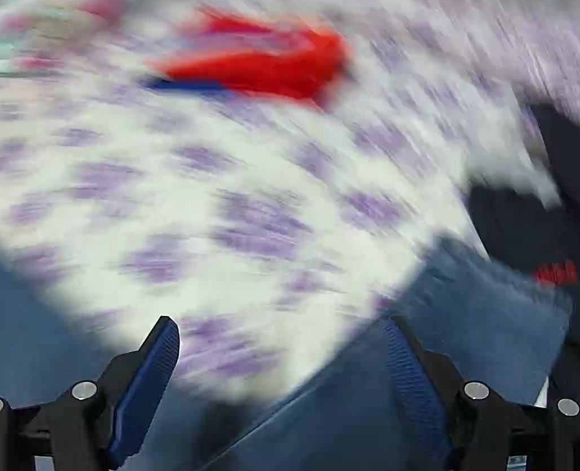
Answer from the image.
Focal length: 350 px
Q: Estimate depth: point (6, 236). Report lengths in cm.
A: ~22.9cm
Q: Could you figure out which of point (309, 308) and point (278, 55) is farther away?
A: Point (278, 55)
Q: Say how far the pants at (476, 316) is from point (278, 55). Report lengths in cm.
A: ~35.6cm
